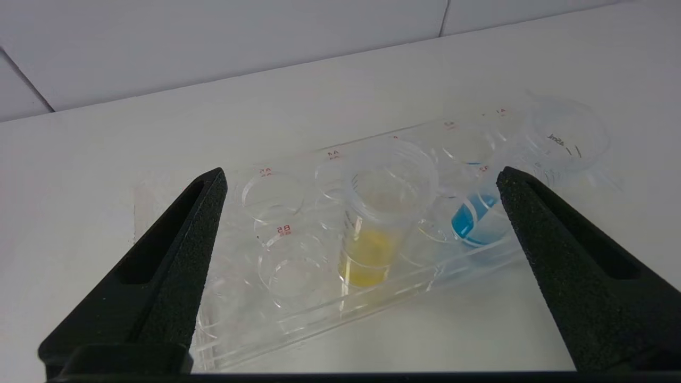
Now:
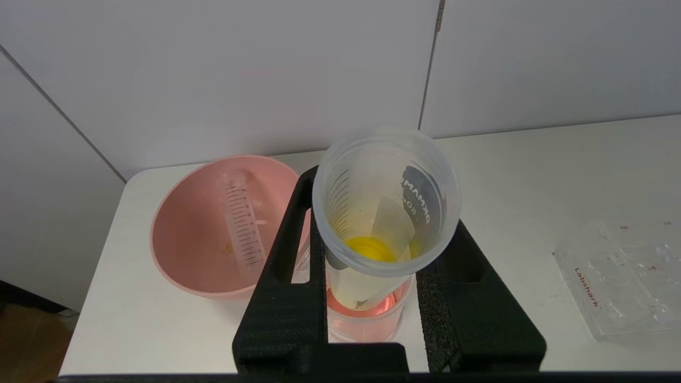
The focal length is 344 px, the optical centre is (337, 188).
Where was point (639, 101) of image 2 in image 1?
[338, 32]
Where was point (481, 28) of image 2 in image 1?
out of view
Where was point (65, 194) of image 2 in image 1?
out of view
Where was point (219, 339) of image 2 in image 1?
out of view
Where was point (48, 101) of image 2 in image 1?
out of view
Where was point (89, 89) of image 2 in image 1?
out of view
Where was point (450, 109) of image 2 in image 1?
[55, 58]
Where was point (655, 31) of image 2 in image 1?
out of view
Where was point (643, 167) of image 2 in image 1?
[342, 111]
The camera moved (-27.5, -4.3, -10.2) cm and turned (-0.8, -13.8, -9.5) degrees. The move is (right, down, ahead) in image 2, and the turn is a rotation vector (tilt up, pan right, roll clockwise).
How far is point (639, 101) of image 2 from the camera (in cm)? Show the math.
Same point in image 1: (338, 32)
Lens distortion: small
Corrected for the turn = (338, 32) rotated by (0.8, 13.8, 9.5) degrees = (450, 29)
Shift in x = 450 - 639 = -189 px
Pixels from centre = 450 - 337 = 113 px
Depth = (focal length × move right - pixels from centre × move ahead) / shift = (344 × (-27.5) - 113 × (-10.2)) / (-189) = (-9460 - (-1152.6)) / (-189) = -8307.4 / (-189) = 44.0 cm
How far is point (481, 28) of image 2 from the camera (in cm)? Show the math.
Same point in image 1: out of view, so can't triangulate
Estimated depth ≈ 33.7 cm
